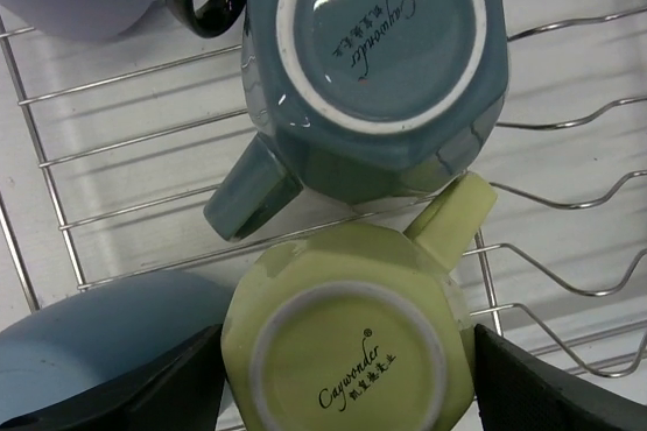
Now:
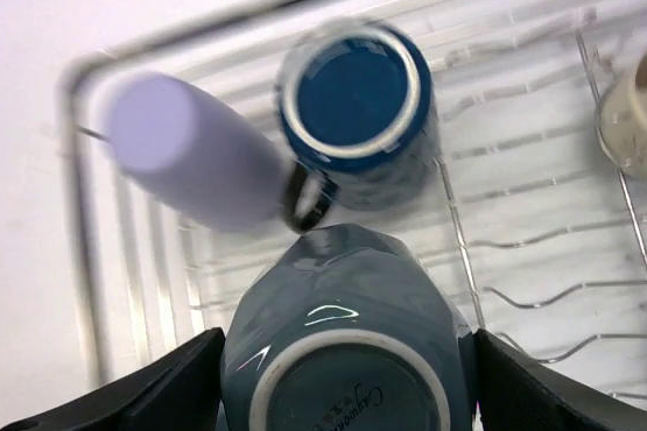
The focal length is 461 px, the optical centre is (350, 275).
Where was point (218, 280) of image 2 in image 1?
[79, 126]
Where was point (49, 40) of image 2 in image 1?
out of view
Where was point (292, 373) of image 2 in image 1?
moved
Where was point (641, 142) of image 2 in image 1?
out of view
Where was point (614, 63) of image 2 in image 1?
out of view
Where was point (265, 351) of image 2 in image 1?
moved
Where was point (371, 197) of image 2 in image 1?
out of view
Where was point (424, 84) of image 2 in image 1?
out of view
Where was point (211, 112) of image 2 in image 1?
out of view
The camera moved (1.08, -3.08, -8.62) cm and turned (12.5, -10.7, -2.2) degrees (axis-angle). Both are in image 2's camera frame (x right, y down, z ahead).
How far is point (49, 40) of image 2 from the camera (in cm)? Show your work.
Same point in image 1: out of view, so can't triangulate
Estimated depth ≈ 40.5 cm
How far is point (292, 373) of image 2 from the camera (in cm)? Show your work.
Same point in image 1: it moved, so can't triangulate
Estimated depth ≈ 10.5 cm
